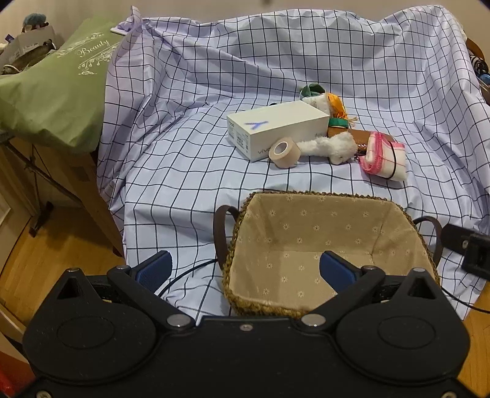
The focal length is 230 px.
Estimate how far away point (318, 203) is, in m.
0.325
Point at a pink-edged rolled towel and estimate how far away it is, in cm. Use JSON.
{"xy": [384, 156], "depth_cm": 30.6}
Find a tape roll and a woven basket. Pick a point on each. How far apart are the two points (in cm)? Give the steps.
Tape roll: pixel (285, 152), depth ≈ 35.7 cm
Woven basket: pixel (334, 200), depth ≈ 32.0 cm
Offset across the image ≈ 10.3 cm
Depth offset = 35.7 − 32.0 = 3.7 cm
Straight-line distance = √(offset across the image² + depth offset²) = √(10.3² + 3.7²) = 10.9 cm
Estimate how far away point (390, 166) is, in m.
0.307
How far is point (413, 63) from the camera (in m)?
0.434
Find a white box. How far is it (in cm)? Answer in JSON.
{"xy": [276, 129], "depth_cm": 37.3}
